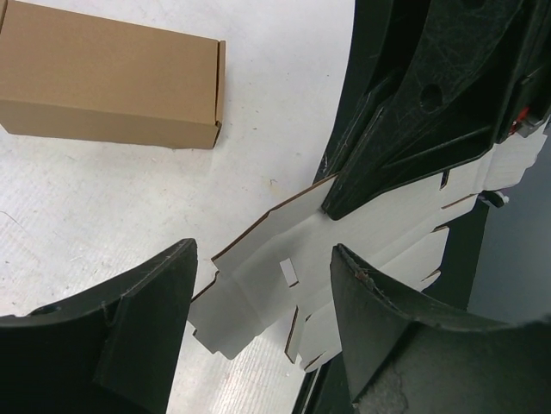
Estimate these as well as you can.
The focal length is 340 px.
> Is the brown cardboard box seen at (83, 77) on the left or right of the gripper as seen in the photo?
left
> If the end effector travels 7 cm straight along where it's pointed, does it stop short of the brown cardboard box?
yes
